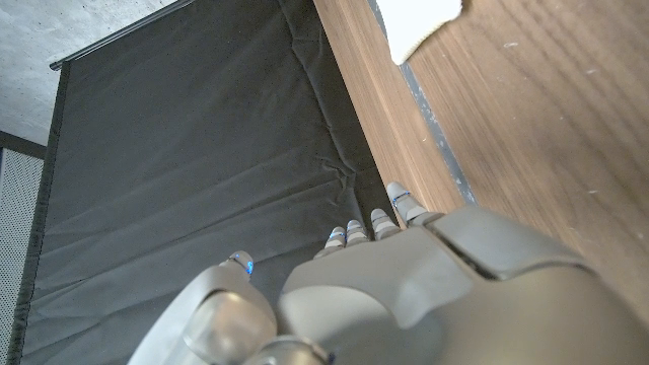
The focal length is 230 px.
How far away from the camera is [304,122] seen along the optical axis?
518 mm

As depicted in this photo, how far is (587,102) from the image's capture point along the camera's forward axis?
10.8 centimetres

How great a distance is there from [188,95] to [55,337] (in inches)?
22.15

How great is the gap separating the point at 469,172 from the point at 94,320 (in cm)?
69.0

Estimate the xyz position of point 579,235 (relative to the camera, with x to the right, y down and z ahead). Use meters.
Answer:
(0.150, 0.025, 0.131)

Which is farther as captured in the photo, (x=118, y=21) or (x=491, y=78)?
(x=118, y=21)

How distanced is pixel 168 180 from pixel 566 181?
632mm

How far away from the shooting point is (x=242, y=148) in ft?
1.703

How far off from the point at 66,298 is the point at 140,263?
185 mm

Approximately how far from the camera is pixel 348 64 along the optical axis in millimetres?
466

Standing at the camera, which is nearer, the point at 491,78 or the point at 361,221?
the point at 491,78

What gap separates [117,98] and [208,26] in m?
0.331

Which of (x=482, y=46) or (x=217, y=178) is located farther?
(x=217, y=178)

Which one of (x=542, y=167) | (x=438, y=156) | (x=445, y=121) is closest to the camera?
(x=542, y=167)

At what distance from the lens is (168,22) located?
28.92 inches

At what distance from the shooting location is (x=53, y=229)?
54.9cm

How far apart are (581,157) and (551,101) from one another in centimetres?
3.1

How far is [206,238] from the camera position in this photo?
46.1cm

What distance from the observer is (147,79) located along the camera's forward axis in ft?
2.173

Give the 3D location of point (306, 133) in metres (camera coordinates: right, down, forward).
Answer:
(-0.029, -0.114, 0.508)

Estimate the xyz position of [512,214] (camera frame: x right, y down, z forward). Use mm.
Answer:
(148, 18, 173)

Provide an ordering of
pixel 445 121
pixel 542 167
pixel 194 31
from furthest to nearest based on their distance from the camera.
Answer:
pixel 194 31 → pixel 445 121 → pixel 542 167

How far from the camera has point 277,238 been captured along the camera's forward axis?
0.438 m
